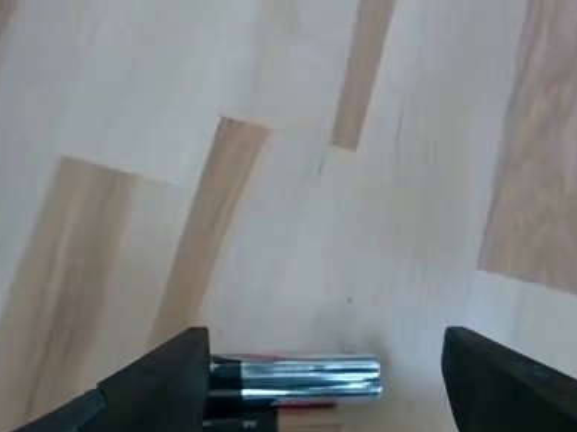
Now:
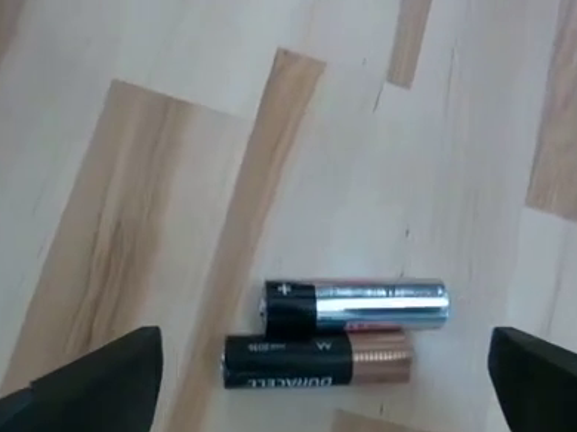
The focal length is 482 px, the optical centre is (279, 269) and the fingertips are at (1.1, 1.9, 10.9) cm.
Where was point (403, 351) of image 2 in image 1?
[332, 428]
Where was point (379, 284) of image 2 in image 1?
[310, 359]
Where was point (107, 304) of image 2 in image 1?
[48, 376]
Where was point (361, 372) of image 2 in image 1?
out of view
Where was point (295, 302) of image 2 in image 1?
[220, 378]
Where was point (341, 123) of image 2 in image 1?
[282, 189]
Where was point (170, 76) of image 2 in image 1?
[114, 148]
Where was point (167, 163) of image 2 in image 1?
[110, 235]
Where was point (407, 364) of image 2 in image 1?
out of view
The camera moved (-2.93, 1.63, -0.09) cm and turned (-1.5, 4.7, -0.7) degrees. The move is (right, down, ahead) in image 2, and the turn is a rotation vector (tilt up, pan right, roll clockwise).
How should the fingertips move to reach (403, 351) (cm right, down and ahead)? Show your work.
Match in image 1: (332, 428)
Lens distortion: small
Without the rotation = (332, 428) rotated by (1.5, -4.7, 0.7) degrees = (290, 414)
Shift in x = 290 − 403 = -113 px
Pixels from centre = 290 − 279 = 11 px
Depth = (focal length × move right − pixels from centre × move ahead) / shift = (482 × (-2.93) − 11 × (-0.09)) / (-113) = (-1412.26 − (-0.99)) / (-113) = -1411.27 / (-113) = 12.5 cm
Right of the camera = (x − centre x) × depth / focal length = (403 − 279) × 12.5 / 482 = 3.2 cm
Down from the camera = (y − centre y) × depth / focal length = (351 − 269) × 12.5 / 482 = 2.1 cm
Offset = (right, down, depth) − fingertips = (3.2, 2.1, 12.5) − (1.1, 1.9, 10.9) = (2.1, 0.2, 1.6) cm
Is that point where the fingertips would close? maybe
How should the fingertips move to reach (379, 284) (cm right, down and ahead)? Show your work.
Match in image 1: (310, 359)
Lens distortion: small
Without the rotation = (310, 359) rotated by (1.5, -4.7, 0.7) degrees = (269, 346)
Shift in x = 269 − 379 = -110 px
Pixels from centre = 269 − 279 = -10 px
Depth = (focal length × move right − pixels from centre × move ahead) / shift = (482 × (-2.93) − (-10) × (-0.09)) / (-110) = (-1412.26 − 0.9) / (-110) = -1413.16 / (-110) = 12.8 cm
Right of the camera = (x − centre x) × depth / focal length = (379 − 279) × 12.8 / 482 = 2.7 cm
Down from the camera = (y − centre y) × depth / focal length = (284 − 269) × 12.8 / 482 = 0.4 cm
Offset = (right, down, depth) − fingertips = (2.7, 0.4, 12.8) − (1.1, 1.9, 10.9) = (1.6, -1.5, 1.9) cm
Is that point where the fingertips would close? no
